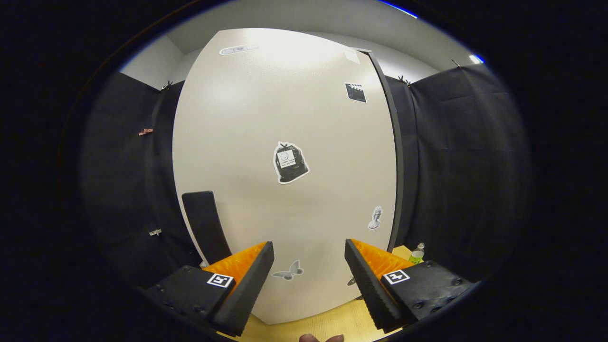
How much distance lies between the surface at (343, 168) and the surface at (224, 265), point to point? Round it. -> Approximately 24 cm.
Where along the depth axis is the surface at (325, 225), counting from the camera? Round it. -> Maybe 27 cm.
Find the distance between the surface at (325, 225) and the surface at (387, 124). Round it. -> They're about 26 cm apart.
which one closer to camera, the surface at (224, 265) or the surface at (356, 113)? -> Pretty sure it's the surface at (224, 265).
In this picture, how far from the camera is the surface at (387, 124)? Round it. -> The camera is 27 cm from the surface at (387, 124).
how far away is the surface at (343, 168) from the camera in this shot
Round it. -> Roughly 27 cm.
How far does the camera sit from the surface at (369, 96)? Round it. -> It's roughly 26 cm from the lens.
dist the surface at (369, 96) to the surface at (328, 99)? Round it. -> Estimated: 9 cm.
